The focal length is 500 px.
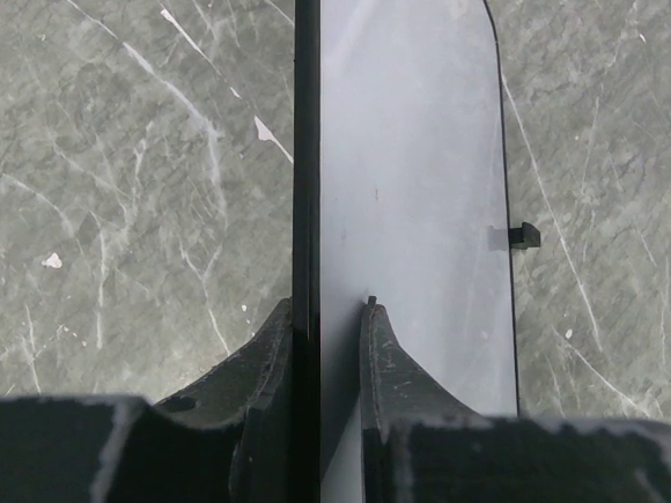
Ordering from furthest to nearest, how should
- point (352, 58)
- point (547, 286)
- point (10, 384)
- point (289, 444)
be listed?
point (547, 286), point (10, 384), point (352, 58), point (289, 444)

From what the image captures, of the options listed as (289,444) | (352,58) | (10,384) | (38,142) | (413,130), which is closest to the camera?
(289,444)

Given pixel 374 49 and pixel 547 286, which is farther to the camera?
pixel 547 286

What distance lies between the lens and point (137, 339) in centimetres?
35.8

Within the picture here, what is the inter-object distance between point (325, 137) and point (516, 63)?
14.50 inches

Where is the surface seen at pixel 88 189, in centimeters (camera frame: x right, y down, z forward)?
(-17.8, -4.5, 36.8)

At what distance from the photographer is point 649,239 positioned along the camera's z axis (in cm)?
42.8

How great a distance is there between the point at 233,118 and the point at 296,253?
29.5 cm

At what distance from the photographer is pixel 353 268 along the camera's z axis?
14.0cm

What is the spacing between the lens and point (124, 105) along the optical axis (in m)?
0.380

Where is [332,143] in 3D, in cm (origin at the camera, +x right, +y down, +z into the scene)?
(-0.1, -2.9, 13.5)

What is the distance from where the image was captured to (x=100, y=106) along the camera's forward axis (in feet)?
1.239

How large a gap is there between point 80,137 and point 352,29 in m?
0.290

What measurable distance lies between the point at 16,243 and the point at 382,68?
0.305 metres

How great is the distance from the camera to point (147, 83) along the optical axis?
0.385 metres

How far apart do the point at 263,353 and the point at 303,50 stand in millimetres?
81

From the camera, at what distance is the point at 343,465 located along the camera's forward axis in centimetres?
12.2

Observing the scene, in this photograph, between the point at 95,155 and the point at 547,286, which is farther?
the point at 547,286

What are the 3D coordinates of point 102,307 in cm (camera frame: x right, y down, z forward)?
(-16.4, 3.9, 35.8)

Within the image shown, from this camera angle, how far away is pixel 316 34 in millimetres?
133

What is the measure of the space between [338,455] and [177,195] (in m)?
0.296

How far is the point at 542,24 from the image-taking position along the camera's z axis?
443 mm
